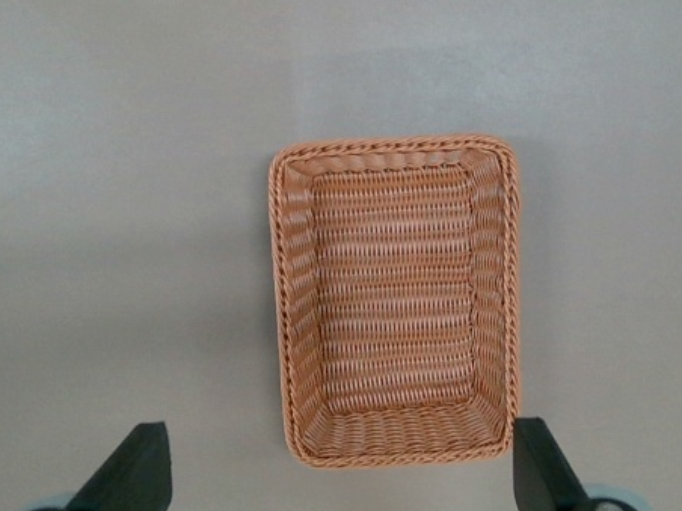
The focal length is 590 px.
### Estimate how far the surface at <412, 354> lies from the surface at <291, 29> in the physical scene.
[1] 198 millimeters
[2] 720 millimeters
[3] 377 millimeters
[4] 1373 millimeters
[3] 377 millimeters

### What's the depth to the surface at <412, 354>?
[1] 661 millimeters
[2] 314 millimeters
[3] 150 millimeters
[1] 661 millimeters

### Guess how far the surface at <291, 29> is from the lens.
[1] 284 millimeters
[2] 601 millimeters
[2] 601 millimeters

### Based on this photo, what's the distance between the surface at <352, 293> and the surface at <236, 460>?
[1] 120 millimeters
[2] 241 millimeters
[2] 241 millimeters

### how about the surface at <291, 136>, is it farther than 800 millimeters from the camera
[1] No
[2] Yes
[1] No

